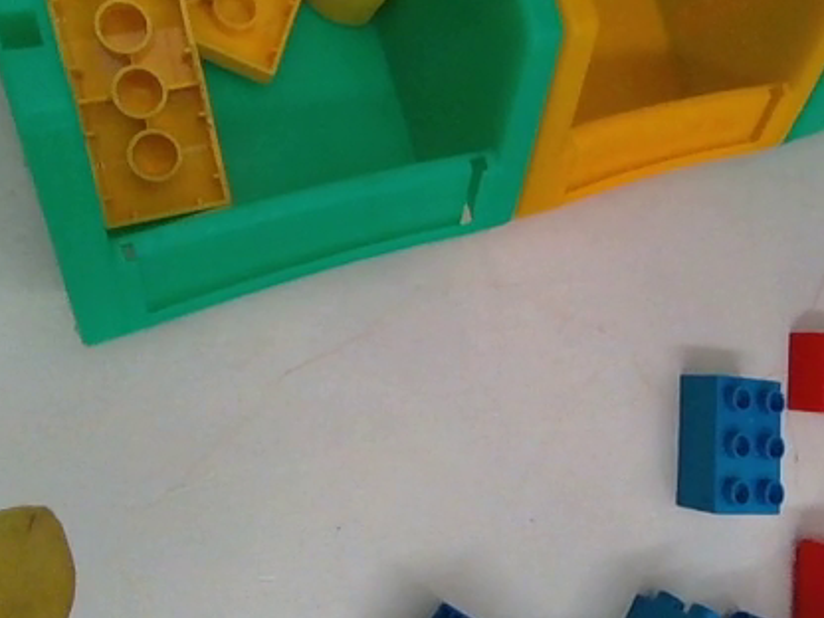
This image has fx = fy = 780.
Prompt: Is the blue brick near (731, 446) more or less of a hazard to an arm working on the left side of the view than to one on the right?
Response: less

Prompt: Moving the blue brick near (731, 446) away from the photo's centre by pulling: which side is the puller on, left or right?
Response: right

